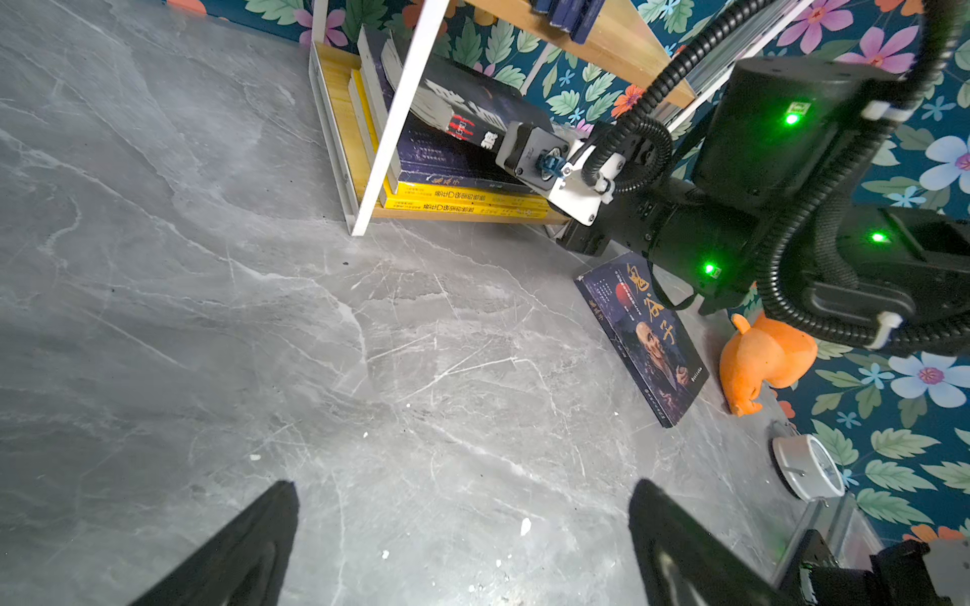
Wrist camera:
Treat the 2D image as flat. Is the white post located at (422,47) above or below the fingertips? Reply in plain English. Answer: In the 2D image, the white post located at (422,47) is above the fingertips.
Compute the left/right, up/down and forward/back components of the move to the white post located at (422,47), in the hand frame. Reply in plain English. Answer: The displacement from the fingertips to the white post located at (422,47) in the end-effector frame is 2.0 cm left, 12.3 cm up and 16.1 cm forward.
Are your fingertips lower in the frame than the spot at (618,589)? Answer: No.
